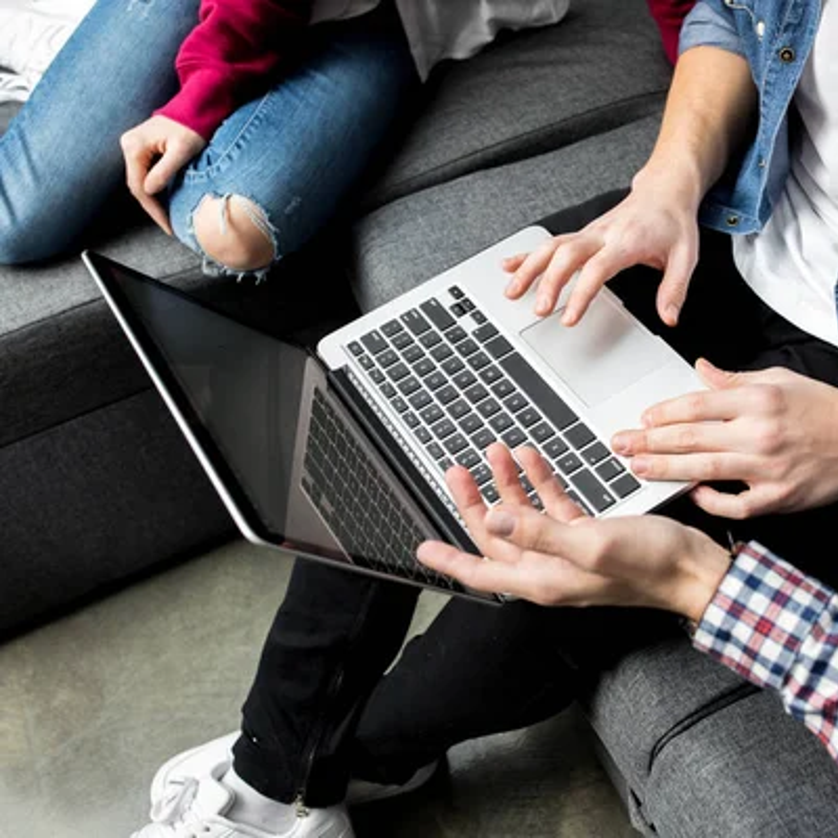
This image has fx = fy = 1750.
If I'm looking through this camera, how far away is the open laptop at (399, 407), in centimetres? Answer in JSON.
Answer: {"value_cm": 112.6}
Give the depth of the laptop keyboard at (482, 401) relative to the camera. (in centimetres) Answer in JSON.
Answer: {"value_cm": 112.1}
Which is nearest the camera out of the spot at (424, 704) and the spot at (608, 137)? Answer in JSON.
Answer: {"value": "spot at (424, 704)"}
